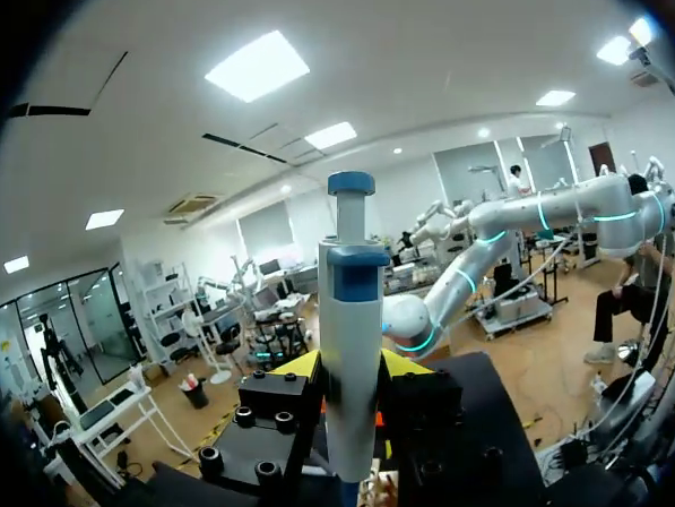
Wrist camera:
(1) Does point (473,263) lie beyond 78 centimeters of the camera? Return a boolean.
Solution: false
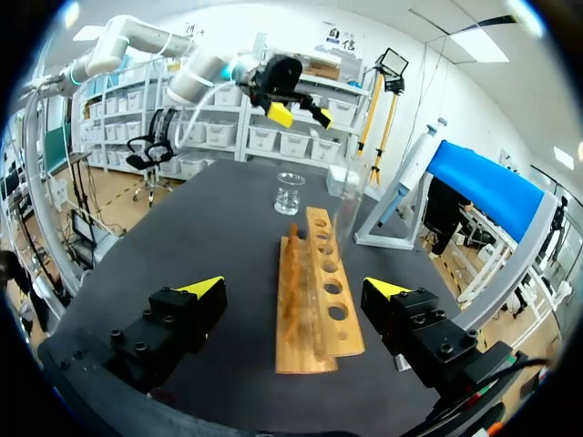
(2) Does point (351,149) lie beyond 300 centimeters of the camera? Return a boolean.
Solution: false
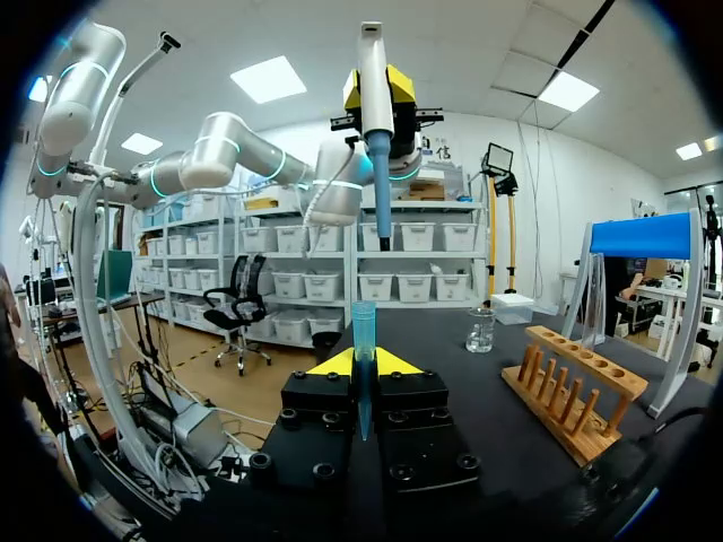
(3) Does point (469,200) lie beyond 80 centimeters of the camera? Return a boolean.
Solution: true
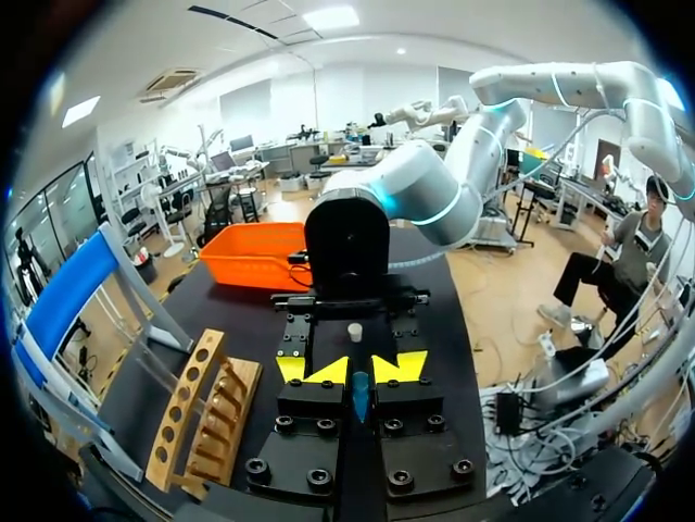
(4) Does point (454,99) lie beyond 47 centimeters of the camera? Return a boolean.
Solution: true
